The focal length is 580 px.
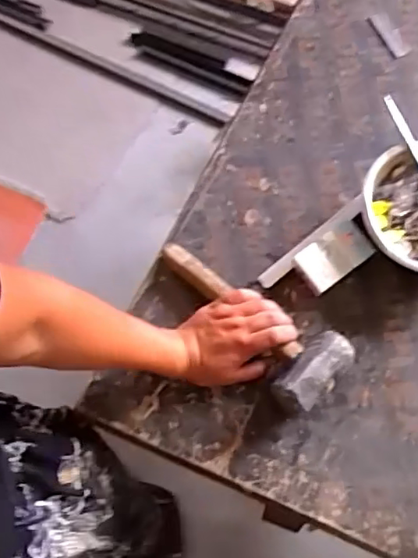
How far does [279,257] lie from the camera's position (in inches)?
28.88

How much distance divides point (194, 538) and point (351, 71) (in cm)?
109.8

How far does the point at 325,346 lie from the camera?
637 mm

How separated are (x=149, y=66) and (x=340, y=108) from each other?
122.9 centimetres

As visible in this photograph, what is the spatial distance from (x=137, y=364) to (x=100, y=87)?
4.981 feet

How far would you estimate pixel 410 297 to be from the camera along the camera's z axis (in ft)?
2.299

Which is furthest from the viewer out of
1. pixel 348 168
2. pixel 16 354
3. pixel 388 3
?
pixel 388 3

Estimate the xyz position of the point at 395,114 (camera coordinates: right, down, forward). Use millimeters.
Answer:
(241, -211, 749)

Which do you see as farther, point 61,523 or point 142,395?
point 142,395

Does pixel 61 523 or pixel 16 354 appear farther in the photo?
pixel 61 523

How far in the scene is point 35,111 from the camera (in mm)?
1973

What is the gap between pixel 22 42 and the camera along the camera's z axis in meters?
1.988

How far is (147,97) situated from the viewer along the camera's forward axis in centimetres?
188.4

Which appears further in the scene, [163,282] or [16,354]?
[163,282]

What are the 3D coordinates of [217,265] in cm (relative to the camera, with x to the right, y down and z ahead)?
(1.3, -1.6, 74.8)

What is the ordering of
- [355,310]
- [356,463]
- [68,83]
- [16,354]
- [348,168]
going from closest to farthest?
[16,354]
[356,463]
[355,310]
[348,168]
[68,83]

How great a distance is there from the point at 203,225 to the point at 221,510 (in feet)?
2.976

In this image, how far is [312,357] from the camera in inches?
24.76

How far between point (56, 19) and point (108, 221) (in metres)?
0.776

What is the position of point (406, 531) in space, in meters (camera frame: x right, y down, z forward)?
(0.216, 0.277, 0.597)

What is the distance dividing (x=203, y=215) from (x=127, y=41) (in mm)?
1381

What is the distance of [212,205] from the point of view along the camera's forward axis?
2.546 feet

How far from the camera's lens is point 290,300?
715mm
